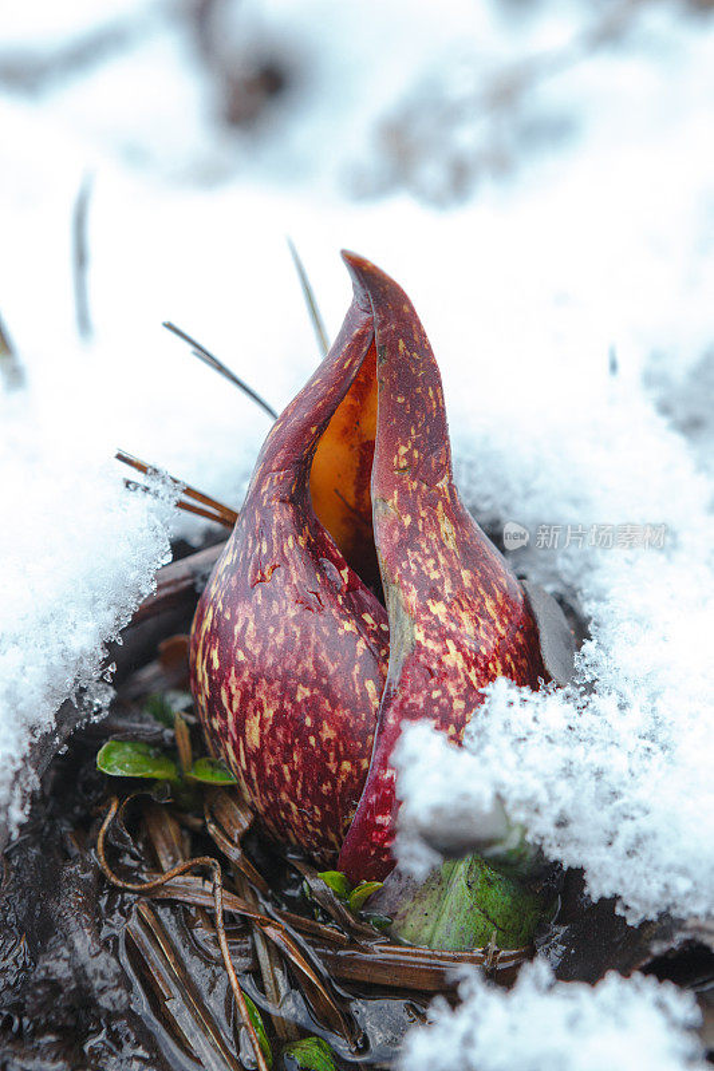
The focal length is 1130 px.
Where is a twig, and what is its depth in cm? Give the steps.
Pixel: (82, 257)
Opposite edges: (85, 176), (85, 340)
Apparent span = 340 − 176 = 164 px
Physical span ≈ 4.5 cm
Depth = focal length × physical span ÷ apparent span = 1130 × 4.5 ÷ 164 = 31.0 cm
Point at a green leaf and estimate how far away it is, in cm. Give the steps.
Pixel: (135, 761)
Opposite edges: (97, 755), (177, 769)
Apparent span = √((177 − 97)² + (769 − 755)²) = 81 px
Physical span ≈ 1.6 cm
Depth = focal length × physical span ÷ apparent span = 1130 × 1.6 ÷ 81 = 22.3 cm
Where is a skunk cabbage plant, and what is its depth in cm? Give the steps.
Pixel: (351, 596)
Opposite edges: (319, 858), (394, 285)
Apparent span = √((394 − 319)² + (858 − 285)²) = 578 px
Physical span ≈ 10.4 cm
Depth = focal length × physical span ÷ apparent span = 1130 × 10.4 ÷ 578 = 20.3 cm
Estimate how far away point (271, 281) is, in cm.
34.0
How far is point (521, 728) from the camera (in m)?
0.20
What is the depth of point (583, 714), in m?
0.20
